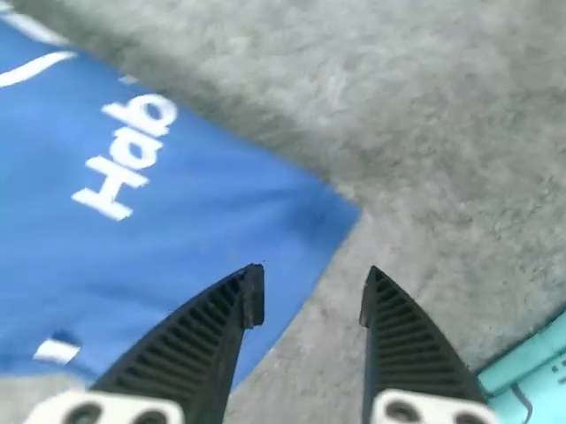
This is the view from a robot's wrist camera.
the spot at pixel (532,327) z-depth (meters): 0.202
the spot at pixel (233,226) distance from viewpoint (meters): 0.175
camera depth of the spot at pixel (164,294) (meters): 0.188
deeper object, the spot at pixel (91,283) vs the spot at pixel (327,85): spot at pixel (91,283)
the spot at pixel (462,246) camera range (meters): 0.185
